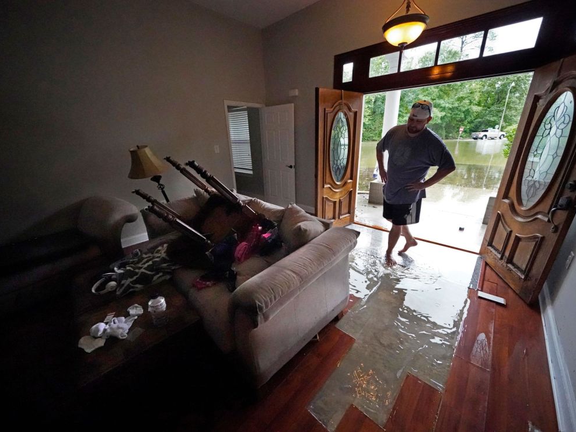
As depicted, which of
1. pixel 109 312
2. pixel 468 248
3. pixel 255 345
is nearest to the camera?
pixel 255 345

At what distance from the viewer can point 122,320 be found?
117cm

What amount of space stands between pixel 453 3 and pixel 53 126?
415 cm

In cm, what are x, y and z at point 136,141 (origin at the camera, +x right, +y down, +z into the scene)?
(-194, -96, 288)

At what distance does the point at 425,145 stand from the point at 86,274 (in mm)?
2893

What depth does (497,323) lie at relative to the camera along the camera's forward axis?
1.57 metres

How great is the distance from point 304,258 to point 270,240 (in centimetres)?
51

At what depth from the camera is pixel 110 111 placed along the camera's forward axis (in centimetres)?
264

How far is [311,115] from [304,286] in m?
2.96

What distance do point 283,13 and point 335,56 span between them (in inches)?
42.5

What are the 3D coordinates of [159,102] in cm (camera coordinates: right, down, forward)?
(-168, -150, 293)

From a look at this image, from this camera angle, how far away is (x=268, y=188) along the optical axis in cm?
440

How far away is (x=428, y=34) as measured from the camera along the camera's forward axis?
7.07 ft

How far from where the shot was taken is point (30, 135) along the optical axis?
7.50 feet

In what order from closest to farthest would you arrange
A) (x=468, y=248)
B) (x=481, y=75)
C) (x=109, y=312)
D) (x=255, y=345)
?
(x=255, y=345)
(x=109, y=312)
(x=481, y=75)
(x=468, y=248)

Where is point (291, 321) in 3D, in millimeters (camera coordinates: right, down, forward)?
(24, 592, 1219)

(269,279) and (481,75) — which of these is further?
(481,75)

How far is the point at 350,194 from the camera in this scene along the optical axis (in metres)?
3.33

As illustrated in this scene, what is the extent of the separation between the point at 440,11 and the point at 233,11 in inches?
104

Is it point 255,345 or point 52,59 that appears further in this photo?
point 52,59

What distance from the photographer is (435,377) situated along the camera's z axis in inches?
48.9

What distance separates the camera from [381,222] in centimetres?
344
